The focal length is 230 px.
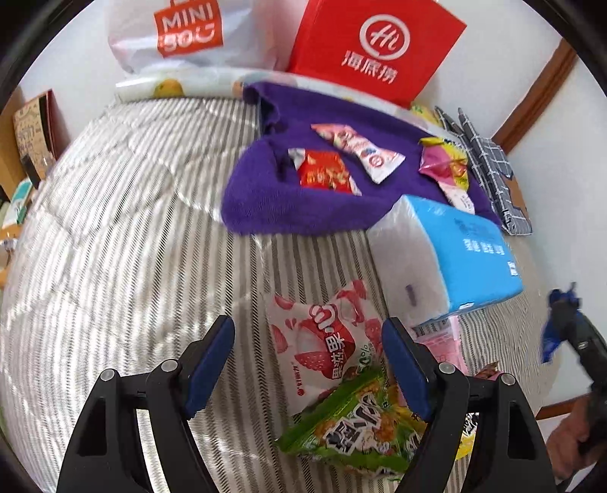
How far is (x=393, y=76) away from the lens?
0.935 ft

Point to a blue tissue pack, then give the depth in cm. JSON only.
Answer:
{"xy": [455, 247], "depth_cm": 13.3}

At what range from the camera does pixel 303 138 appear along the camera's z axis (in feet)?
0.765

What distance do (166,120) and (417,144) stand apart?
0.372m

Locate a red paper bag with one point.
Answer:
(375, 49)

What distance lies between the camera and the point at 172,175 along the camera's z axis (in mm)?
165

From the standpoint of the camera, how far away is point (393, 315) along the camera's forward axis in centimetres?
15.7

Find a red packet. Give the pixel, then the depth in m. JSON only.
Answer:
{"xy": [323, 175], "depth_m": 0.178}

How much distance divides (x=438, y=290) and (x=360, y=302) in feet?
0.157

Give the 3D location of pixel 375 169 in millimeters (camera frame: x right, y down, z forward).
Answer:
(62, -83, 202)

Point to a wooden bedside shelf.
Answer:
[9,145]

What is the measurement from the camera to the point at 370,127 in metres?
0.298

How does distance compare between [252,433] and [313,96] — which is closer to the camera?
[252,433]

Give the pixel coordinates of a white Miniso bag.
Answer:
(182,34)

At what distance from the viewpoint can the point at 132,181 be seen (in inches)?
5.85

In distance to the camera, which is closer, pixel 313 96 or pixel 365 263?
pixel 365 263

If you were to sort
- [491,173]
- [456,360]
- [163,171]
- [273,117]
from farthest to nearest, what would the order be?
[491,173]
[273,117]
[163,171]
[456,360]

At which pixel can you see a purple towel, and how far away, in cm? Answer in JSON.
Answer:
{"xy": [265, 204], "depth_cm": 14.3}

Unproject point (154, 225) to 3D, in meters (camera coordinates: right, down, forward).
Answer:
(-0.109, -0.023, 0.138)

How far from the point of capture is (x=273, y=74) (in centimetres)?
23.2

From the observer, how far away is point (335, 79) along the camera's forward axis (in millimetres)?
293

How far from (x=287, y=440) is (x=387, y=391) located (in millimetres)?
65

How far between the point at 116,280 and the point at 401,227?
0.641ft
